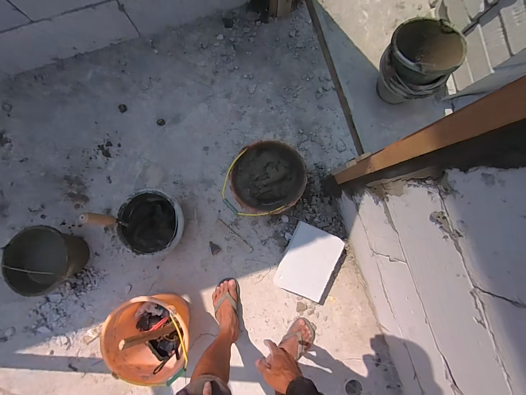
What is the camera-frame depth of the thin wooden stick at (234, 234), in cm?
110.4
